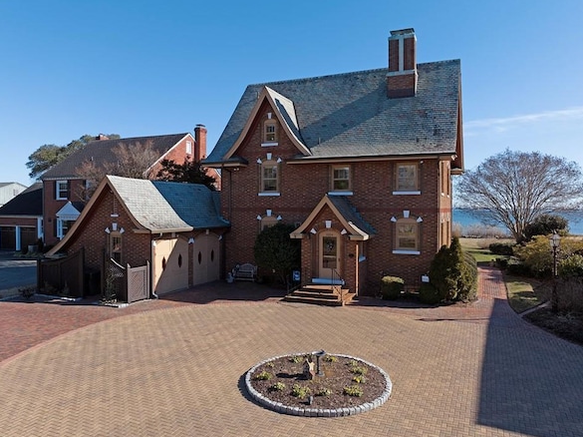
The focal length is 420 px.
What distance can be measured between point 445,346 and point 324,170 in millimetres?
11287

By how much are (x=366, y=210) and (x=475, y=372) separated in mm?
11037

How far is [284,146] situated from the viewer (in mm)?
21860

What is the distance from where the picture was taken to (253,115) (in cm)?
2159

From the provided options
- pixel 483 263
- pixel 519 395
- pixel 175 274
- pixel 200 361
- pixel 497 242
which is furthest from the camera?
pixel 497 242

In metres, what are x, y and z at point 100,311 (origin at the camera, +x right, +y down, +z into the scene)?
(-7.29, 3.54, 15.84)

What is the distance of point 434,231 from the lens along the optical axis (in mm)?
19134

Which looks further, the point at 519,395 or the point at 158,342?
the point at 158,342

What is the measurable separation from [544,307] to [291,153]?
43.3ft

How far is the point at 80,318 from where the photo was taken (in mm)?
14822

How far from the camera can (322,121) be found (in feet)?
74.7

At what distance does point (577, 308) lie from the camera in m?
15.0

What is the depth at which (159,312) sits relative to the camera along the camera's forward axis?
1588cm

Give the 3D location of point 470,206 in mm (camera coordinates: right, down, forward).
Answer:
(18366, -1288, 43048)

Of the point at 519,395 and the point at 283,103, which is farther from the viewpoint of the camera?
the point at 283,103

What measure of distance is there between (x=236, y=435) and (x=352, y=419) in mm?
2170

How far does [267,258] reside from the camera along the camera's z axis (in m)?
20.1

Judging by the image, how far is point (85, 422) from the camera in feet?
25.2

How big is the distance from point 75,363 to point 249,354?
4438 millimetres

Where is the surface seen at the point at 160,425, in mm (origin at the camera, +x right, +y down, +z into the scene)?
(-2367, 3744, 7549)

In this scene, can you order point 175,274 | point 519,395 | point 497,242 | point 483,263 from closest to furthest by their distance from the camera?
point 519,395
point 175,274
point 483,263
point 497,242

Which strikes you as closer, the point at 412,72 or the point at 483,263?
the point at 412,72

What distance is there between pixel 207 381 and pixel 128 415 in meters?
1.99
